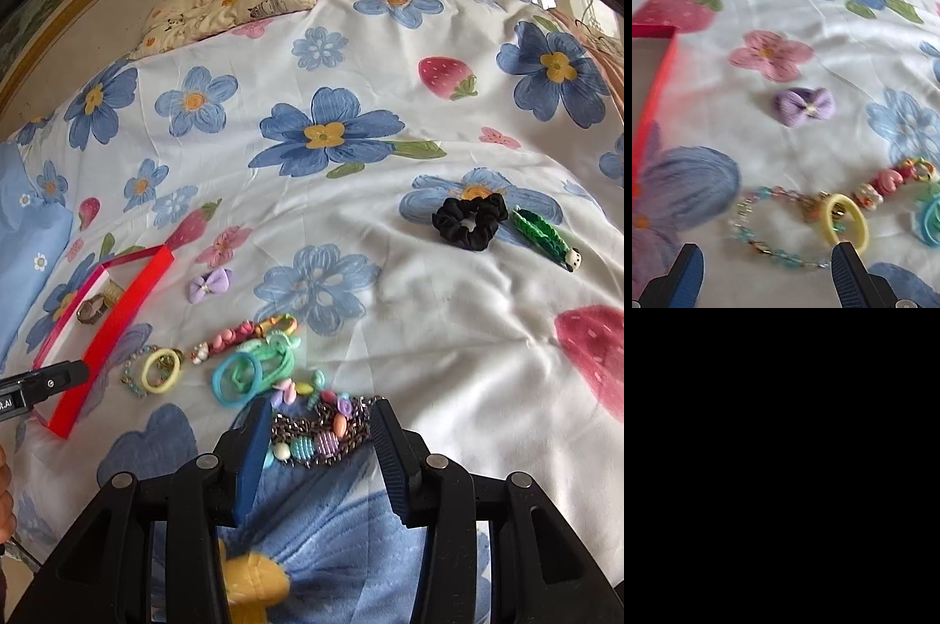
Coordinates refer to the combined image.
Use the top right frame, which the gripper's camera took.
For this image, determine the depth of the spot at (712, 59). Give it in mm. 270 mm
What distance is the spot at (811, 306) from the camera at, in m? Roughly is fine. 0.15 m
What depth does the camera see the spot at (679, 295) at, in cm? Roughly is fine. 8 cm
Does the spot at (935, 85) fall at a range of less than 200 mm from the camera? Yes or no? No
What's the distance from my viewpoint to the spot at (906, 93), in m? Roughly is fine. 0.31 m
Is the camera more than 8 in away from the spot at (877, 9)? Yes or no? Yes
